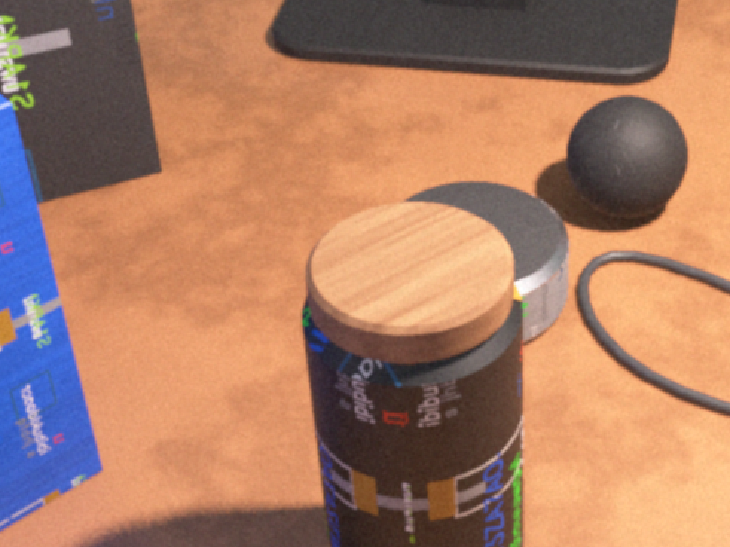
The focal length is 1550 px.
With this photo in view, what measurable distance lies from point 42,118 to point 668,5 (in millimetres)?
349

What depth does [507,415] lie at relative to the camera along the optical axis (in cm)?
49.0

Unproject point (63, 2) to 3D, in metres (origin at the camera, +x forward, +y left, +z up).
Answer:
(0.704, 0.135, 0.122)

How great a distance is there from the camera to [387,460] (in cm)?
48.4

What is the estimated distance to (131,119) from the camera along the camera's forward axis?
752 millimetres

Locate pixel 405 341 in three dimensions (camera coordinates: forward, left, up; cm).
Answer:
(45.4, -1.2, -2.0)

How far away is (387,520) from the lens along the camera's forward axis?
502 millimetres

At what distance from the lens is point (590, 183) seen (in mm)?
698

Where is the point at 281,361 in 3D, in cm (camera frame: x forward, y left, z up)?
(66.3, 3.5, -3.8)

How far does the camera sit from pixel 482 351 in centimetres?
46.7

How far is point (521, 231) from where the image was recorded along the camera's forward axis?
665mm

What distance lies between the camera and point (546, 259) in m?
0.649

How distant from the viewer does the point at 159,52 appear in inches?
34.12
